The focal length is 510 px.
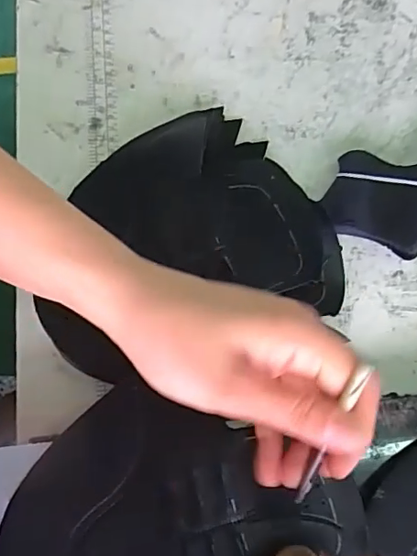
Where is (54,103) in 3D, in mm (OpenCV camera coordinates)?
(-118, -134, 408)

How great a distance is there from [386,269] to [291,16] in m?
0.230

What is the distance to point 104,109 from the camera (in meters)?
0.408

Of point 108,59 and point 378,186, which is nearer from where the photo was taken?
point 378,186

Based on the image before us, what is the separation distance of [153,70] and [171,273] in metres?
0.246

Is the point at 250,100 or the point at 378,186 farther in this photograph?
the point at 250,100

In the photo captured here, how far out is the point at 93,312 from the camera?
240mm

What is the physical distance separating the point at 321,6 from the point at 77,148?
237mm

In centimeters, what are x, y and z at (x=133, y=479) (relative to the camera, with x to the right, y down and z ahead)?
(-4.1, 11.0, 27.4)

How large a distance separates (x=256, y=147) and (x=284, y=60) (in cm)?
8.6

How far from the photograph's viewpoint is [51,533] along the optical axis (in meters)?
0.263

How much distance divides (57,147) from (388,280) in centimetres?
26.6

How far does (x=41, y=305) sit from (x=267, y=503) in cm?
17.2

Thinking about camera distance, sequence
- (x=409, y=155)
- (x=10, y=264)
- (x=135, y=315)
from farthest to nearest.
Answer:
(x=409, y=155), (x=10, y=264), (x=135, y=315)

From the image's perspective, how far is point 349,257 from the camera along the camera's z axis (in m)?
0.372

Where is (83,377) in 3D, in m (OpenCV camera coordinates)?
(-0.084, 0.068, 0.345)

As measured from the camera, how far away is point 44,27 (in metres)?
0.433

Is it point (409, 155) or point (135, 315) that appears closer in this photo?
point (135, 315)

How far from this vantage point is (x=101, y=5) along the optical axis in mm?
443

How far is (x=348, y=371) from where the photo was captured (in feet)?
0.716

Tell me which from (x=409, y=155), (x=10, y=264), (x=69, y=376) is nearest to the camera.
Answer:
(x=10, y=264)

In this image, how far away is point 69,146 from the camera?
1.313 ft

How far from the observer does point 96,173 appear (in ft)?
1.219
